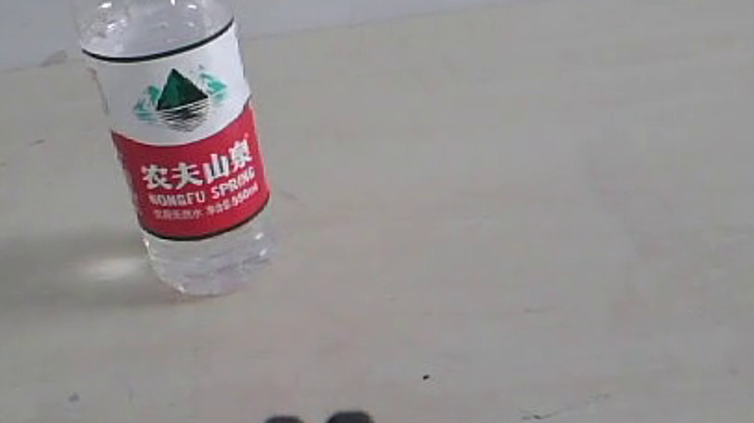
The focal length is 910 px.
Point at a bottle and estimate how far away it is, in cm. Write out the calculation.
Position in the image: (156, 26)
Opposite edges: (92, 72), (237, 41)
Size in pixels = √((237 - 92)² + (72 - 41)²) = 148 px
Real size ≈ 6.1 cm
Depth = focal length × real size / size in pixels = 910 × 6.1 / 148 = 37.5 cm
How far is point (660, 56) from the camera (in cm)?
59.5
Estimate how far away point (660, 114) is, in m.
0.535
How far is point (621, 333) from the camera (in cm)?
38.7
